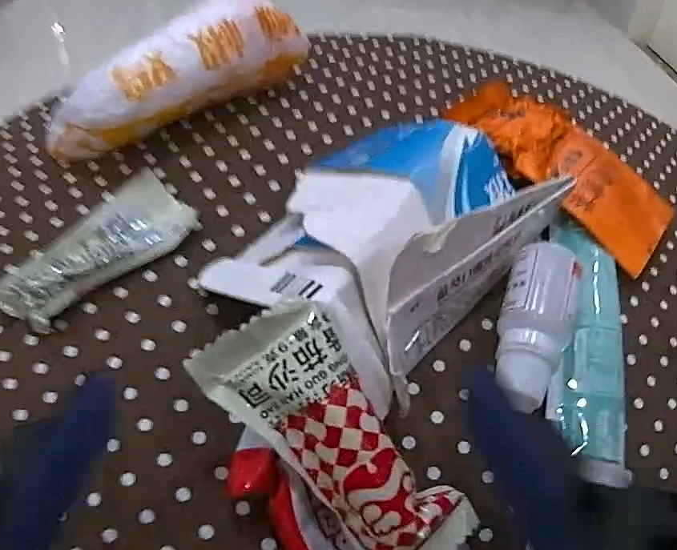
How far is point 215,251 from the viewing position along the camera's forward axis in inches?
6.64

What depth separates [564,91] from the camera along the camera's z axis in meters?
0.260

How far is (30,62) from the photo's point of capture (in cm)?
165.3

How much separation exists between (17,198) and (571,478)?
0.219 meters

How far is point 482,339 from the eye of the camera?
15.4 centimetres

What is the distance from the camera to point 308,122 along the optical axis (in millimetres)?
217

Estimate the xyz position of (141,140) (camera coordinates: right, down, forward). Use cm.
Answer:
(-8.8, -6.0, 20.4)

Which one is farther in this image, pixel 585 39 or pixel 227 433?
pixel 585 39

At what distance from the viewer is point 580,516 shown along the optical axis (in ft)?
0.229

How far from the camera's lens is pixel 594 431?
12.6 cm

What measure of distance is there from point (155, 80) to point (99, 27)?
219.2cm

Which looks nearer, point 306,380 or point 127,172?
point 306,380

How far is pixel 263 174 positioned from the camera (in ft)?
0.638

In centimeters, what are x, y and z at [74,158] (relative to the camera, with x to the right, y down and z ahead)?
(-11.5, -5.0, 19.1)

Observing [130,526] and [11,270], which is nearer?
[130,526]

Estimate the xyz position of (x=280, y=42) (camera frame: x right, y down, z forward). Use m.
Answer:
(-0.025, -0.107, 0.210)

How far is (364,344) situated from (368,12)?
2234 millimetres

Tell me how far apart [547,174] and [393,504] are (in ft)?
0.465

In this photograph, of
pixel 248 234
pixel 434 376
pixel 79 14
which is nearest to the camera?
pixel 434 376

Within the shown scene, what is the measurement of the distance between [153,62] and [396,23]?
2.059 metres

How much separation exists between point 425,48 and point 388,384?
0.220m

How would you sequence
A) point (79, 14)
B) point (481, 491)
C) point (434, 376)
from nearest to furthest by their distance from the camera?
1. point (481, 491)
2. point (434, 376)
3. point (79, 14)

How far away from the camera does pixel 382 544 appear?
0.104 m
